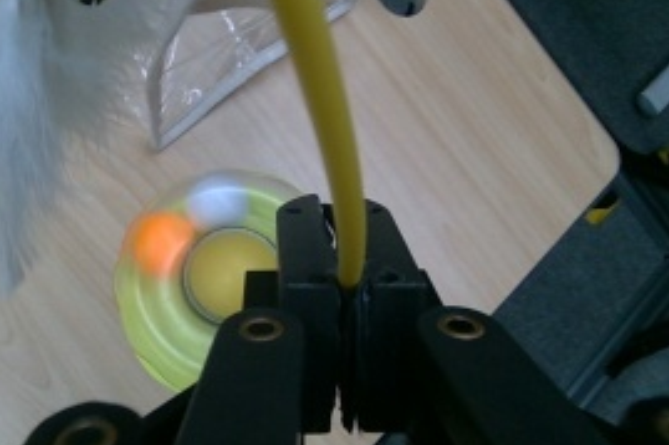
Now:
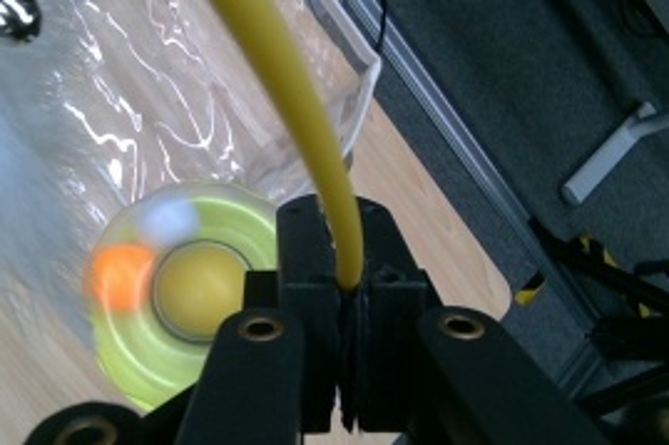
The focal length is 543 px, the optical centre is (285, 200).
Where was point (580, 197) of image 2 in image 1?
[659, 107]
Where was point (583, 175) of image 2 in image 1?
[662, 82]
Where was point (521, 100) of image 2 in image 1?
[589, 2]
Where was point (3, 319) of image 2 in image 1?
[29, 164]
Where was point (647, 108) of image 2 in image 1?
out of view
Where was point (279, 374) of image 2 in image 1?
on the gripper
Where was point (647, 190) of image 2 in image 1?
out of view
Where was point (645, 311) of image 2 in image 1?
out of view
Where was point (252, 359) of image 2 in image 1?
on the gripper
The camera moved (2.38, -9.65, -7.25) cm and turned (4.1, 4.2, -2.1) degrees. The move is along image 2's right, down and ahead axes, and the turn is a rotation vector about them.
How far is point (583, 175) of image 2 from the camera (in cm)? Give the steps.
Same point in image 1: (662, 82)
Lens distortion: small
Corrected for the turn = (662, 82) rotated by (-4.1, -4.2, 2.1) degrees = (605, 139)
Parallax in y = 139 - 175 = -36 px
Pixels from centre = 139 - 200 = -61 px
Depth = (focal length * move down - pixels from centre * move ahead) / parallax = (543 * (-9.65) - (-61) * (-7.25)) / (-36) = (-5239.95 - 442.25) / (-36) = -5682.2 / (-36) = 157.8 cm
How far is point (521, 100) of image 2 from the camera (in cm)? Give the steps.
Same point in image 1: (589, 2)
Lens distortion: small
Corrected for the turn = (589, 2) rotated by (-4.1, -4.2, 2.1) degrees = (539, 61)
Parallax in y = 61 - 100 = -39 px
Pixels from centre = 61 - 200 = -139 px
Depth = (focal length * move down - pixels from centre * move ahead) / parallax = (543 * (-9.65) - (-139) * (-7.25)) / (-39) = (-5239.95 - 1007.75) / (-39) = -6247.7 / (-39) = 160.2 cm
